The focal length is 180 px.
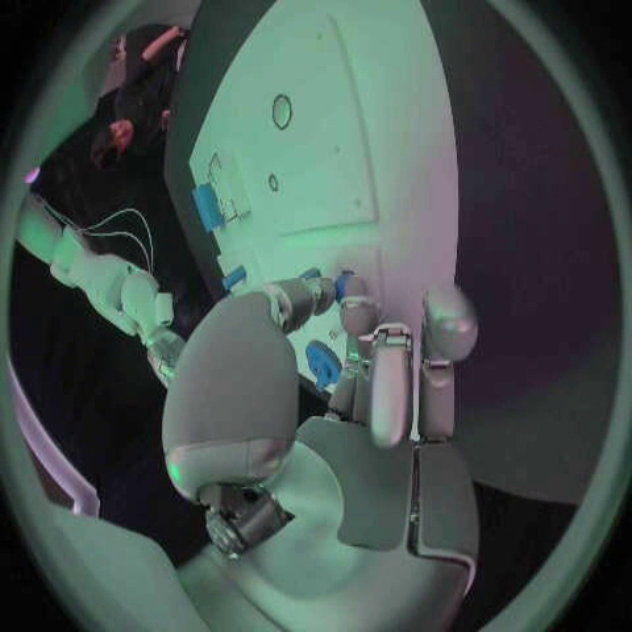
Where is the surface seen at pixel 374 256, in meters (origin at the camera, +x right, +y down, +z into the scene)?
(0.041, -0.035, 0.123)

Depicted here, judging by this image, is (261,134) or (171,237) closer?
(261,134)

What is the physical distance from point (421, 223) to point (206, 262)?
1.850 ft

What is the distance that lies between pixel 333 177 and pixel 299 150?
0.111 feet

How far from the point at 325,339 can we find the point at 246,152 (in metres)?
0.197

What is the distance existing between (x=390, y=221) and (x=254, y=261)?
0.195m

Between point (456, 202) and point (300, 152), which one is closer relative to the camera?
point (456, 202)

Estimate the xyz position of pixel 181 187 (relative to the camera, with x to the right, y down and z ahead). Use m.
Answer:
(-0.372, -0.283, 0.355)

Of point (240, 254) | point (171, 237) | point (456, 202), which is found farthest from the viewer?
point (171, 237)

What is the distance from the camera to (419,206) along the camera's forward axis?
88 millimetres

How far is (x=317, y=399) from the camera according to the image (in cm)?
40.7

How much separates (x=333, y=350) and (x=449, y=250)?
0.165 meters

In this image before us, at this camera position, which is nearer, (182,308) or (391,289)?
(391,289)

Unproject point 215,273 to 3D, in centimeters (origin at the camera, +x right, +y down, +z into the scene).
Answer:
(-28.7, -9.9, 45.0)

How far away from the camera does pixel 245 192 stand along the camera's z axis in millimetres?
182

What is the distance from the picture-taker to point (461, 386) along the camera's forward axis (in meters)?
0.130

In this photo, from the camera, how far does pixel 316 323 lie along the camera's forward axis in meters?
0.223

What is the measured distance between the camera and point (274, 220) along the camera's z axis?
16.8 cm

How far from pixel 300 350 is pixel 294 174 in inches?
8.61

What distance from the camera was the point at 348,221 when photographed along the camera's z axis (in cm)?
11.8

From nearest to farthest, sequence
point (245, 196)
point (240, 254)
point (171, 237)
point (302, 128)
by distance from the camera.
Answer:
point (302, 128) → point (245, 196) → point (240, 254) → point (171, 237)

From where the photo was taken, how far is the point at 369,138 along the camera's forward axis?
0.084 m

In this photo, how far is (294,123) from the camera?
0.332 feet
